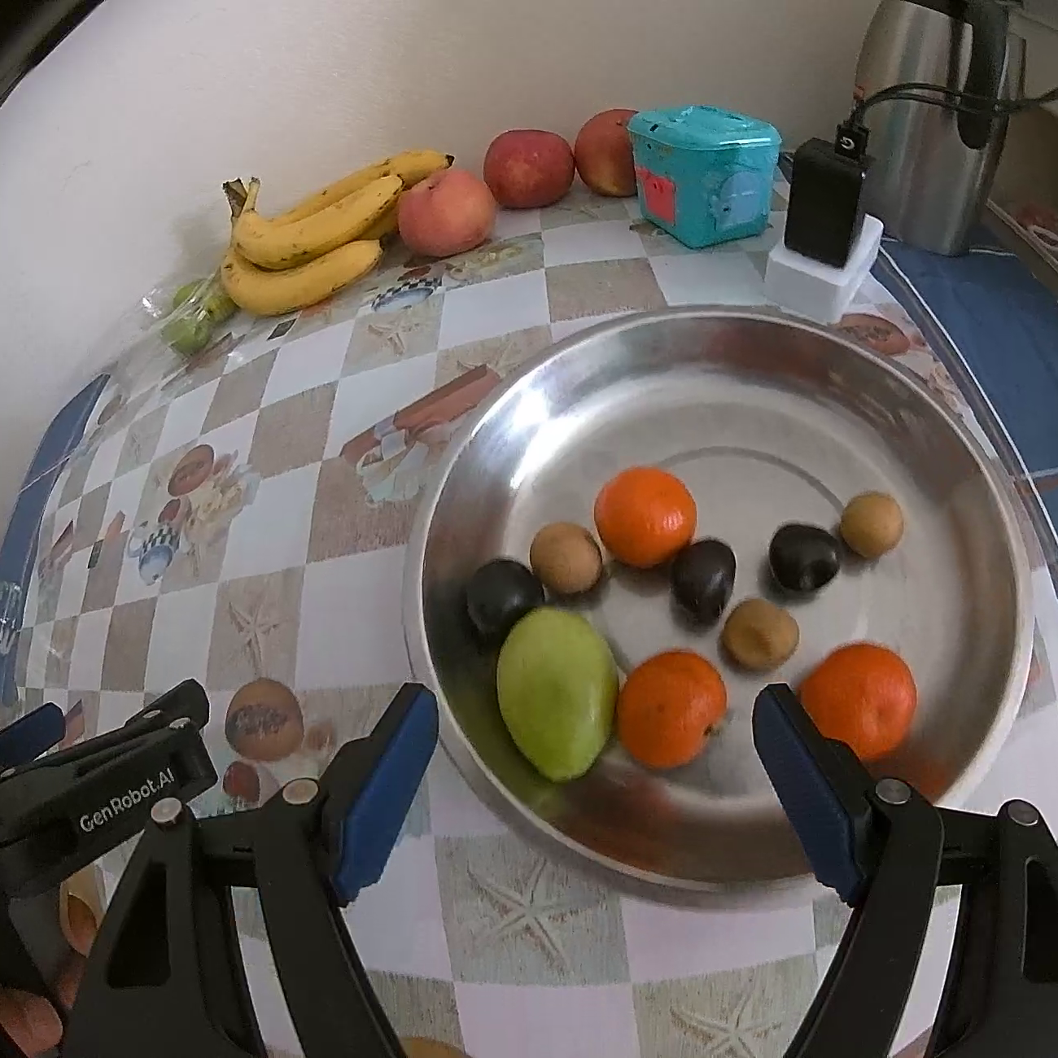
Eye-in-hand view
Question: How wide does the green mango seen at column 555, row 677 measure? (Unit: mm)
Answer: 37 mm

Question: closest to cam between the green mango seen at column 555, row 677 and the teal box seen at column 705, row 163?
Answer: The green mango

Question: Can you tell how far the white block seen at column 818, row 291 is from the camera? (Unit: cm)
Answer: 22.4 cm

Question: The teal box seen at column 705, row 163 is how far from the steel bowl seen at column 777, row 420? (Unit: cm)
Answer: 16.5 cm

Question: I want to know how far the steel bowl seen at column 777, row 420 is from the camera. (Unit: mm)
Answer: 208 mm

